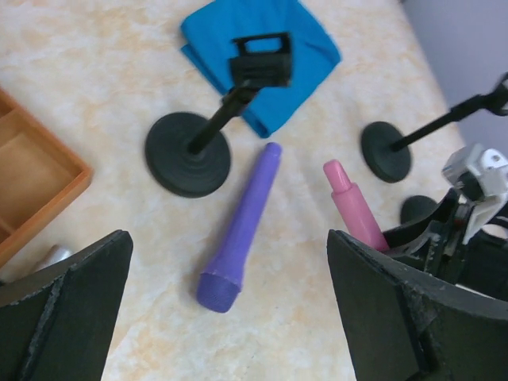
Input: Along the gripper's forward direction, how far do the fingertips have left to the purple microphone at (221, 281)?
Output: 79 millimeters.
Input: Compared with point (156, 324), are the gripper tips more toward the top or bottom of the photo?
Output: Top.
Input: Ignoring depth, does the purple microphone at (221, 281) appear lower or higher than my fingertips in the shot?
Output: Lower.
